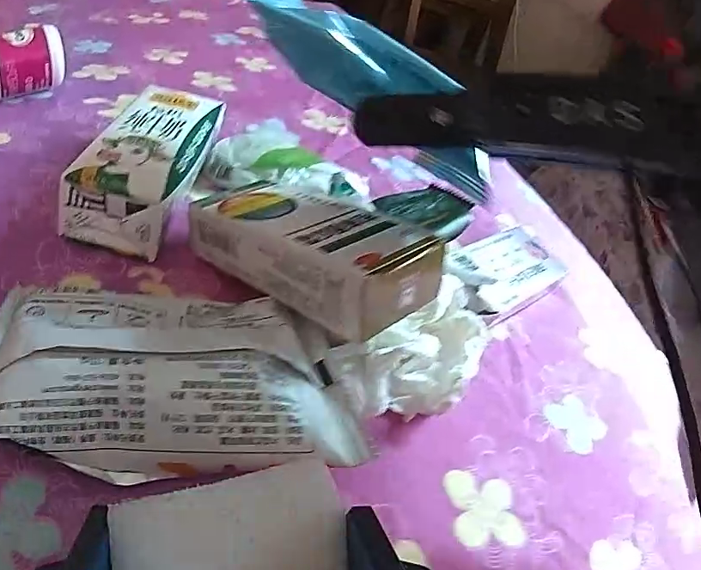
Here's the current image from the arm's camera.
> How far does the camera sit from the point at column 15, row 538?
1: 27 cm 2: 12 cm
2
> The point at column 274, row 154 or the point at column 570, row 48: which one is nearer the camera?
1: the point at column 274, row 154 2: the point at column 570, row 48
1
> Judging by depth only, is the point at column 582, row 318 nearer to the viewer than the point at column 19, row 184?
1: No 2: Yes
1
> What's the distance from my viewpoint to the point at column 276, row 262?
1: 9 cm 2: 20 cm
2
